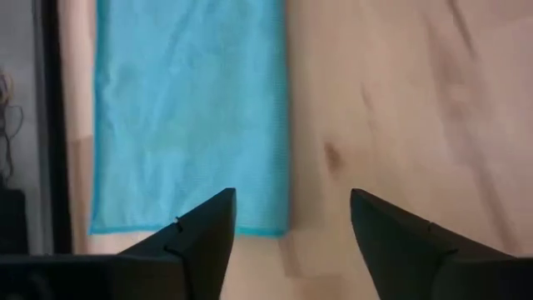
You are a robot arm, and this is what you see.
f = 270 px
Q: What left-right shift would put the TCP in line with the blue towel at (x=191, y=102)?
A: Left 7.3 centimeters.
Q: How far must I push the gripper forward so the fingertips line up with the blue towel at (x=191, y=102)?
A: Approximately 12.2 centimeters.
